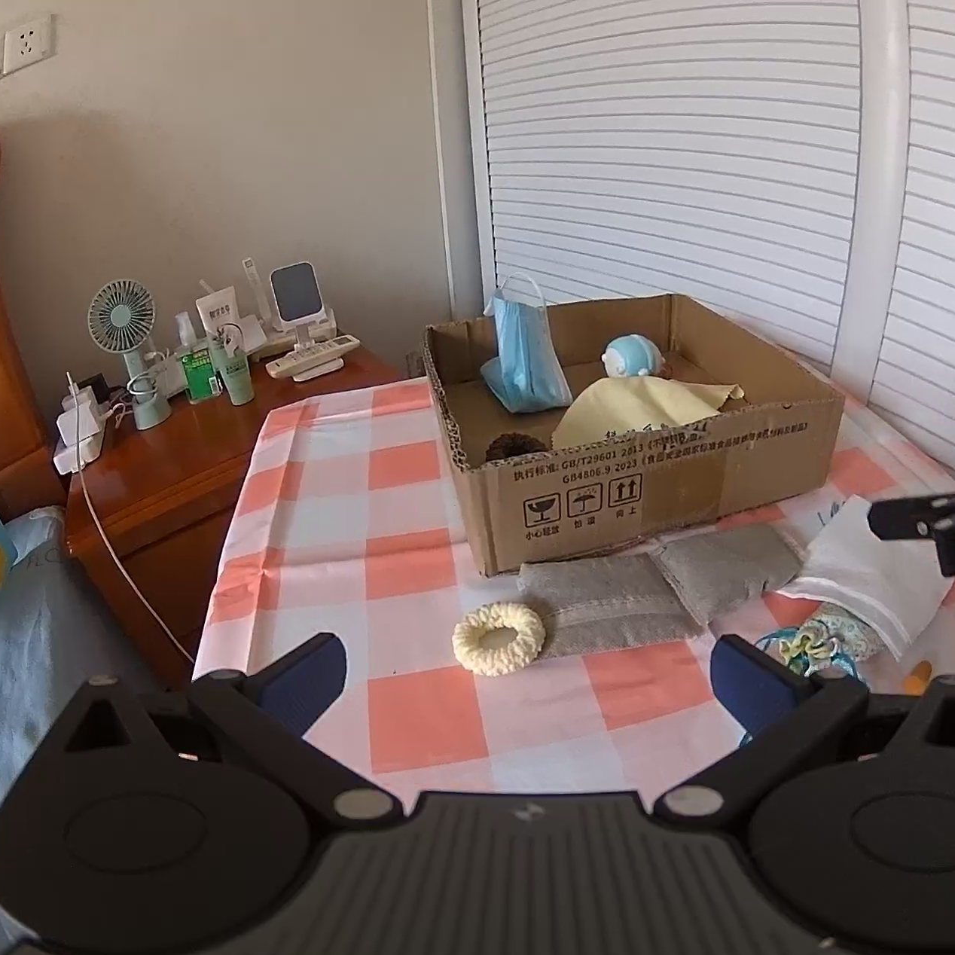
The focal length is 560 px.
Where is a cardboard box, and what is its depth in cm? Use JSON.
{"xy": [629, 487], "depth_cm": 30.8}
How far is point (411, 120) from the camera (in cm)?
83.6
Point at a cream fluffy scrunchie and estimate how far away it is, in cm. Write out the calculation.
Location: (495, 617)
Endpoints: (455, 653), (542, 624)
Size in the image = sqrt((542 - 455)^2 + (653 - 624)^2) = 92 px
Actual size ≈ 4.6 cm
Distance from the camera = focal length * actual size / size in the image = 560 * 4.6 / 92 = 28.0 cm
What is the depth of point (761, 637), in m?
0.263
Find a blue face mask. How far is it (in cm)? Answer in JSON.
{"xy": [524, 375], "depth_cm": 41.9}
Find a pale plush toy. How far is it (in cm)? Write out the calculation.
Location: (633, 355)
Endpoints: (602, 355), (663, 355)
Size in the image = 663 - 602 = 61 px
Actual size ≈ 5.1 cm
Distance from the camera = focal length * actual size / size in the image = 560 * 5.1 / 61 = 46.8 cm
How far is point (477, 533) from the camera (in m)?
0.300
